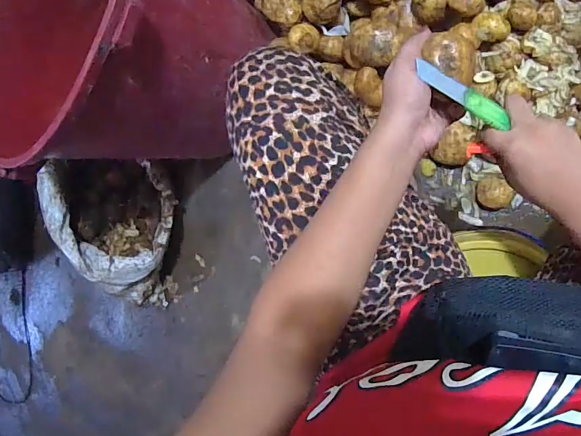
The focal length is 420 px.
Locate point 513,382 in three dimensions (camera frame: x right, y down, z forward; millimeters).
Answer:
(135, 105, 220)

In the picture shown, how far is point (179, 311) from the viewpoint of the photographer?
102.0 centimetres

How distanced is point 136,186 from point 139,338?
41.7 cm

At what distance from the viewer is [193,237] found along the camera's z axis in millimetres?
998

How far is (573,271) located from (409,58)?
26.9cm

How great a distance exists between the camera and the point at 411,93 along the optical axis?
1.079 feet

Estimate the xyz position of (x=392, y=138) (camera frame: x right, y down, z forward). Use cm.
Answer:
(8.3, -6.6, 33.6)

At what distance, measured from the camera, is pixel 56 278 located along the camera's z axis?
1.203m

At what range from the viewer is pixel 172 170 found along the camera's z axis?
0.981m

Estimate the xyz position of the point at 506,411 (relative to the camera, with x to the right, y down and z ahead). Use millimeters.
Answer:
(122, 115, 203)

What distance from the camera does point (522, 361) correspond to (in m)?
0.232

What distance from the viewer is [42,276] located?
4.064 feet

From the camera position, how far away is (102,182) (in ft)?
3.182

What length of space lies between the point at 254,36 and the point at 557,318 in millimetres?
702

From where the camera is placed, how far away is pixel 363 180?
34.1 centimetres
